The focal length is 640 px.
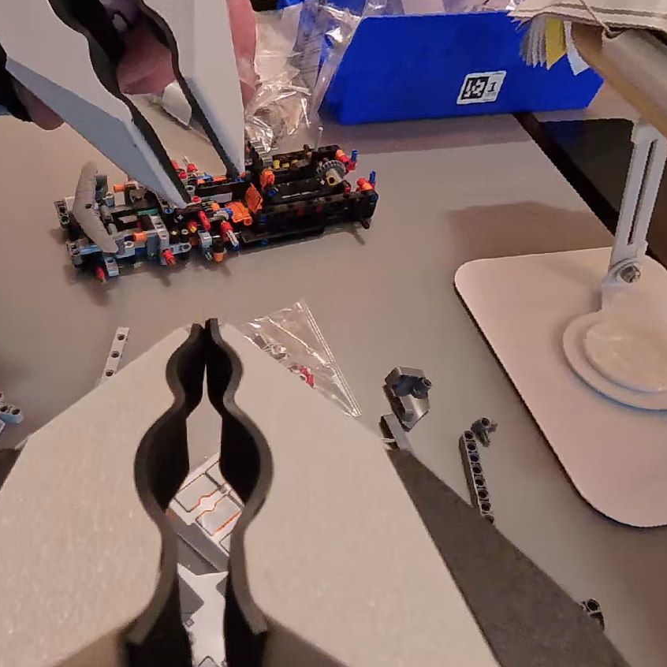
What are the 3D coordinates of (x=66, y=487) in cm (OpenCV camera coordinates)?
(-3.6, 2.1, 8.0)

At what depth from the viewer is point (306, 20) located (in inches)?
26.16

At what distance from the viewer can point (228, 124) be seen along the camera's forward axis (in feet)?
0.56

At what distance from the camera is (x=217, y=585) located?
0.31 meters

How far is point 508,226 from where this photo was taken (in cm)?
57.5

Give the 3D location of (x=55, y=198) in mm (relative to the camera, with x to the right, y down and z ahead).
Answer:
(-234, -114, 510)

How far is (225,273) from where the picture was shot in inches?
18.86

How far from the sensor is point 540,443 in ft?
1.38

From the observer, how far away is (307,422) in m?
0.10

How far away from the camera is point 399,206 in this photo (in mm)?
572

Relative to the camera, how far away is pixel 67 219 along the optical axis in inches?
18.47
